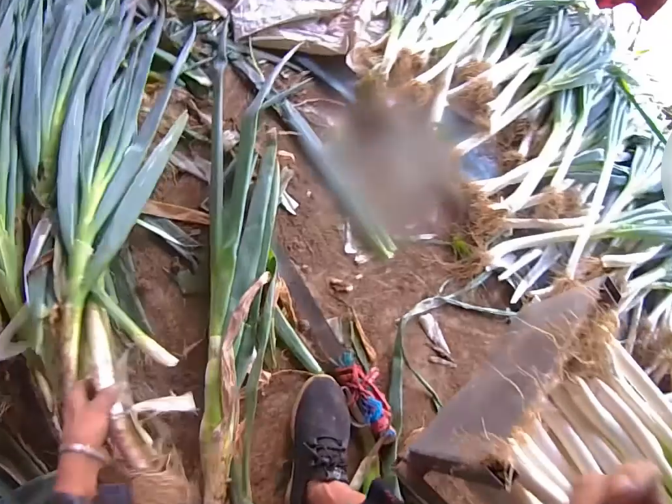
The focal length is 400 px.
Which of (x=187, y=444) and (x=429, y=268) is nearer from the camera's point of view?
(x=187, y=444)

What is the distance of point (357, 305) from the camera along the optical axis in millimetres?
682

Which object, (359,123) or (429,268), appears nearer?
(429,268)

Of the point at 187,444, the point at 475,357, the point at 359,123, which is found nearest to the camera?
the point at 187,444

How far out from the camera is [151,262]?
2.025ft

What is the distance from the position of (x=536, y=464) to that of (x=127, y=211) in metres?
0.603

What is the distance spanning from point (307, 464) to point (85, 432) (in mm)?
308

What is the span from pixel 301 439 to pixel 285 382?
0.330 ft

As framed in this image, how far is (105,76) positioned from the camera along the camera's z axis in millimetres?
618

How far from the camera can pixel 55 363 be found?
1.385 ft

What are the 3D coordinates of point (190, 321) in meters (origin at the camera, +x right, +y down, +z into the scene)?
(-0.229, 0.107, 0.598)

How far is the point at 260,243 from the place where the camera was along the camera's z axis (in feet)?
2.089

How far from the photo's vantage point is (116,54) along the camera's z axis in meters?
0.662

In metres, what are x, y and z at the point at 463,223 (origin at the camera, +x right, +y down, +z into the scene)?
(0.256, -0.061, 0.780)

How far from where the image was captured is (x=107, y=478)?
13.86 inches

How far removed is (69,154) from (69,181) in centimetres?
5.7

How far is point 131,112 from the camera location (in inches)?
24.11

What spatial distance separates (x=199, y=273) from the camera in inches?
24.43

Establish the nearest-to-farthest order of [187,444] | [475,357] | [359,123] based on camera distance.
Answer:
[187,444] → [475,357] → [359,123]

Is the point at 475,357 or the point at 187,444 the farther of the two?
the point at 475,357

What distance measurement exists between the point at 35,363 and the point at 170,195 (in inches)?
14.30

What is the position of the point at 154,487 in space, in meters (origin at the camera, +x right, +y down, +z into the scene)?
(-0.206, 0.258, 0.359)

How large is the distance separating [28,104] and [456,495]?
1.055 meters
